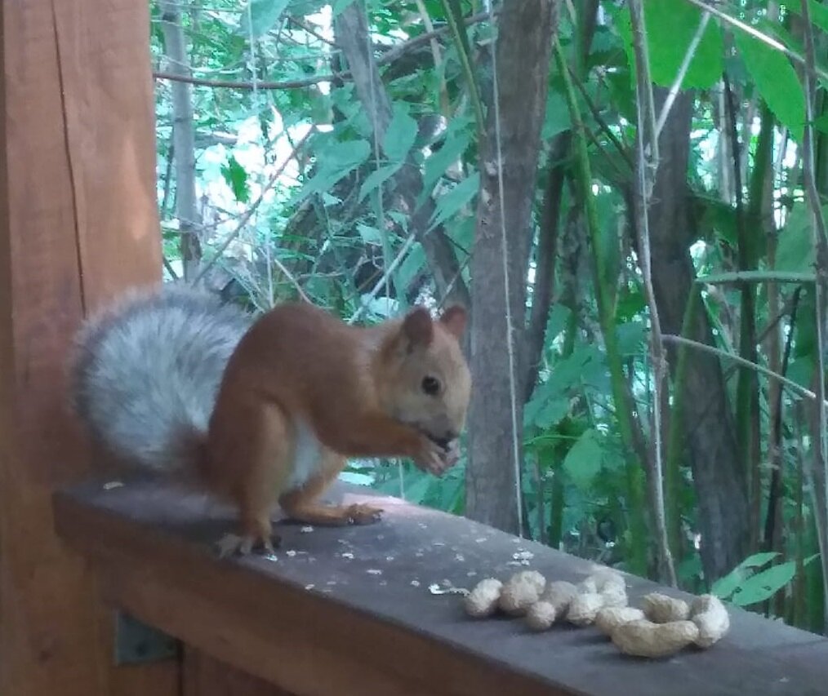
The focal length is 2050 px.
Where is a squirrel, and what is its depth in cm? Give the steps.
Position in the image: (269, 401)
Opposite edges: (69, 387), (464, 410)
Apparent span = sqrt((464 - 69)**2 + (410 - 387)**2) = 396 px
Physical span ~ 21.0 cm
Depth = focal length * physical span / apparent span = 2050 * 21.0 / 396 = 108.7 cm
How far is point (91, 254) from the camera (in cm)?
116.2
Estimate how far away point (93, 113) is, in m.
1.156
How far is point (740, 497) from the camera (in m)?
1.229
